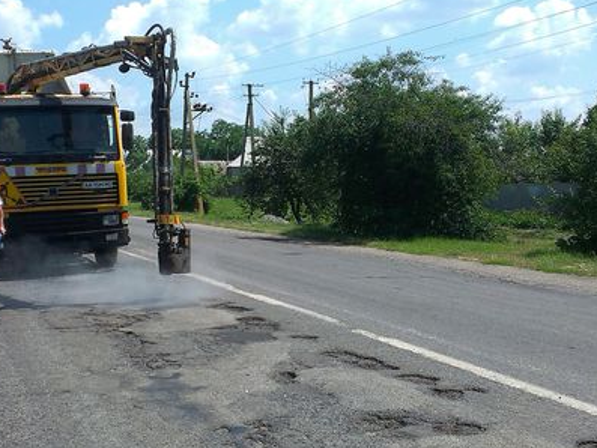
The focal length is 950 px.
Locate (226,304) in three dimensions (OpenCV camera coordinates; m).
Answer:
(-0.88, 0.98, 11.60)

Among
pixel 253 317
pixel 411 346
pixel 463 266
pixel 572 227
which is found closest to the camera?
pixel 411 346

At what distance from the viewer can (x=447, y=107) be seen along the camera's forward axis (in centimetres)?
2797

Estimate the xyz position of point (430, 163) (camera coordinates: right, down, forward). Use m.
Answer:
(3.78, -1.74, 27.42)

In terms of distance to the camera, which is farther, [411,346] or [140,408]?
[411,346]

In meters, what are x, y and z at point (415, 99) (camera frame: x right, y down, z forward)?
(3.48, -3.68, 28.53)

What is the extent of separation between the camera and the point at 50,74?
16.6 meters

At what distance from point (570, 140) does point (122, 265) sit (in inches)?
505

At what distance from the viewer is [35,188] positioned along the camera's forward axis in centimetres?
1456

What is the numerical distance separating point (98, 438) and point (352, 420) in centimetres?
161

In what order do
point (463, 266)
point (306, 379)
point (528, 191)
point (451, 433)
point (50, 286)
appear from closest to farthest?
point (451, 433)
point (306, 379)
point (50, 286)
point (463, 266)
point (528, 191)

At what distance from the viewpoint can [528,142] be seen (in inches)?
2525

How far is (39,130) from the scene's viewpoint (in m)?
14.7

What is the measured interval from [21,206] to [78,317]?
4.39m

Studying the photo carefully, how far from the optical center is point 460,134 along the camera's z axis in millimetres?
27348

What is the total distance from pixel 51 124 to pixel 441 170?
48.5ft

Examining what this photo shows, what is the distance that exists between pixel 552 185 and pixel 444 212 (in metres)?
3.10

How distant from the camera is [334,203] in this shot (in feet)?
102

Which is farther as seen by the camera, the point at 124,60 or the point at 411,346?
the point at 124,60

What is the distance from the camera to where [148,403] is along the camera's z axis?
6588mm

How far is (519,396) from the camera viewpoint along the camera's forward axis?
22.1ft

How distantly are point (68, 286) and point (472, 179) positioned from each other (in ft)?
53.7

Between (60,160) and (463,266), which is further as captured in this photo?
(463,266)
